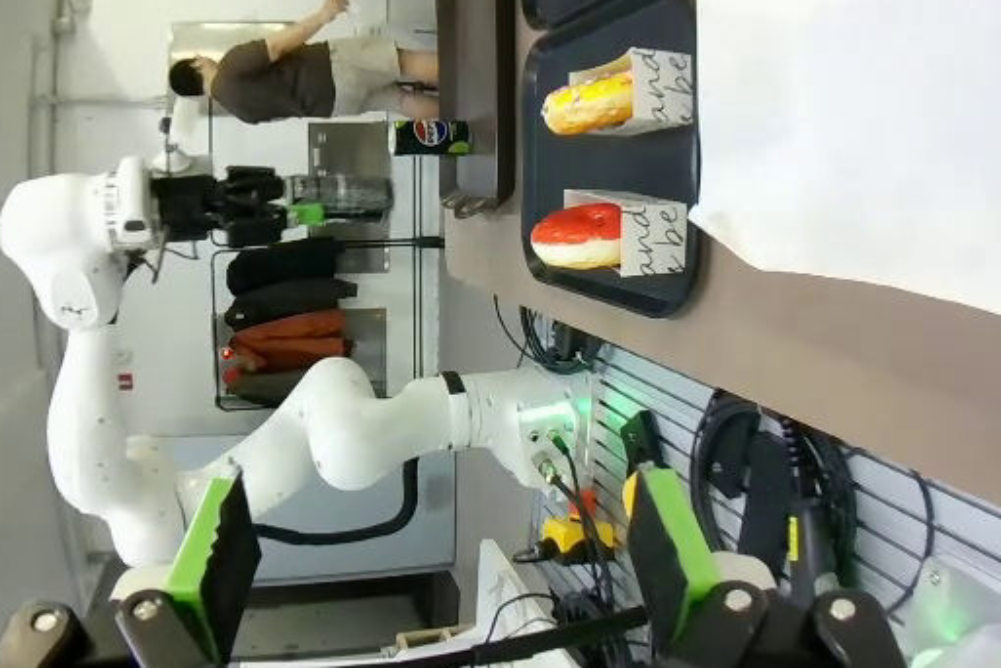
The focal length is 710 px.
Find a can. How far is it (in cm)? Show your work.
Pixel: (412, 137)
Edge pixels: (389, 137), (471, 137)
Apparent span = 471 − 389 = 82 px
True span ≈ 11.9 cm
Distance = focal length × true span / apparent span = 710 × 11.9 / 82 = 103.0 cm
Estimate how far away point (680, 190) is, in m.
0.51
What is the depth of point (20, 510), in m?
3.06
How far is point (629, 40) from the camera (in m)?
0.57
